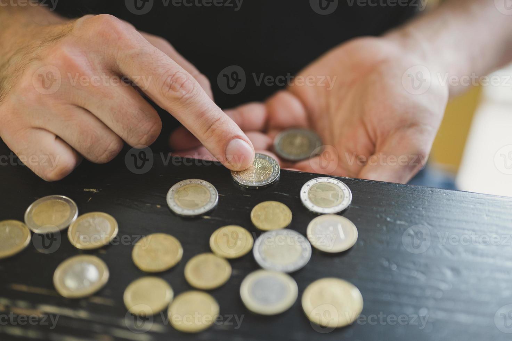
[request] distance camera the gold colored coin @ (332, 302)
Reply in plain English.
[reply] It's roughly 202 mm from the lens.
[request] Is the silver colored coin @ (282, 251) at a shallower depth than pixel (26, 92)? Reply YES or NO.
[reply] YES
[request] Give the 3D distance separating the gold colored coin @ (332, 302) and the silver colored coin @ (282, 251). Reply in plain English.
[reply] It comes to 31 mm.
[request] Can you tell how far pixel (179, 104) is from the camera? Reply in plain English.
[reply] Roughly 256 mm.
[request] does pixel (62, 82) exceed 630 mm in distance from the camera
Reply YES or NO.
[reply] NO
